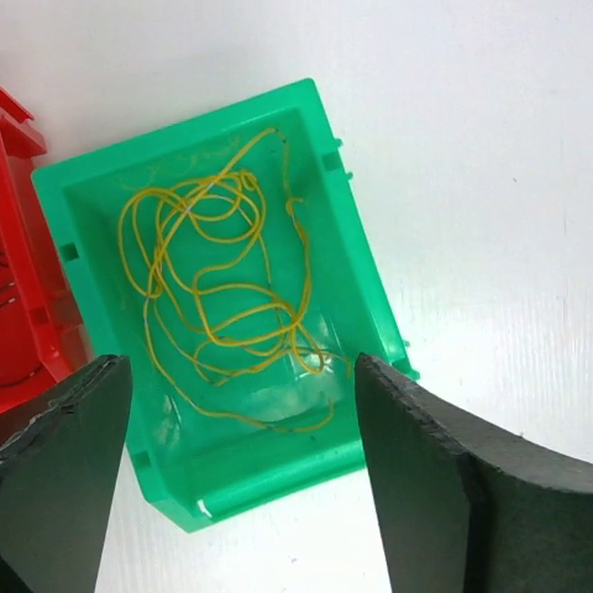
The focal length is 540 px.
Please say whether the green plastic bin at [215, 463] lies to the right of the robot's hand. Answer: No.
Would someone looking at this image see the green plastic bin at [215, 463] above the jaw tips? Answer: No.
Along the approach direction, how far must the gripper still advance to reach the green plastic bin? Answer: About 3.6 cm.
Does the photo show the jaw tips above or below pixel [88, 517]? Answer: Above.
